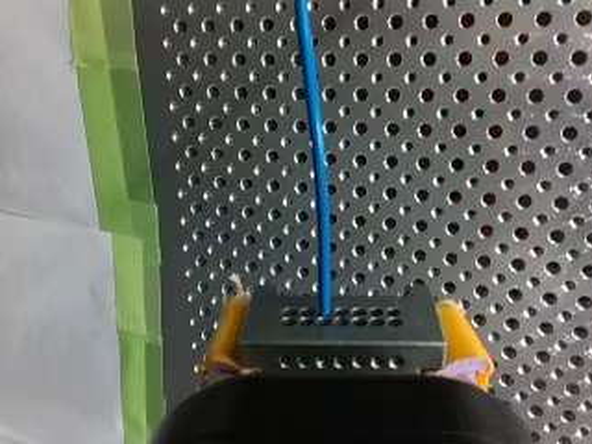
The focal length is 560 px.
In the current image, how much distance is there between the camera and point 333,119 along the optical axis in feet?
1.151

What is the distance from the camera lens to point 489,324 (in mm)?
352

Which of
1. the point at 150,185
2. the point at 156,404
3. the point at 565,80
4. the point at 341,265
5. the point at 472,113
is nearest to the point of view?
the point at 565,80

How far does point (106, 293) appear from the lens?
1.498ft

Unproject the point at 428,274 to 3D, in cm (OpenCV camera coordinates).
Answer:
(8.6, 3.4, 35.8)

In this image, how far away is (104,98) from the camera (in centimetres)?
40.4

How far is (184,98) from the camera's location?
0.383 meters

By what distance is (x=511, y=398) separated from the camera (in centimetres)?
36.1

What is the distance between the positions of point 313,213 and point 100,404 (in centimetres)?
27.5

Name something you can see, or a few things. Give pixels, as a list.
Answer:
- dark grey connector (341, 326)
- blue cable (319, 158)

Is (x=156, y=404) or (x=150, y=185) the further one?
(x=156, y=404)

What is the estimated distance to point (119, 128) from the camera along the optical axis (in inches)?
16.03

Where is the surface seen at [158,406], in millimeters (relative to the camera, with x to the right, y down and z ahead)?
(-114, 153, 469)

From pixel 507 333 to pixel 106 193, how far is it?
30.2 centimetres

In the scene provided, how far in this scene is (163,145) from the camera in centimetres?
39.8

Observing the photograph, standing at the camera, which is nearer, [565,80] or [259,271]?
[565,80]

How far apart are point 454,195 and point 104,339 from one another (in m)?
0.310

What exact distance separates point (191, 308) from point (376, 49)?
0.233 m
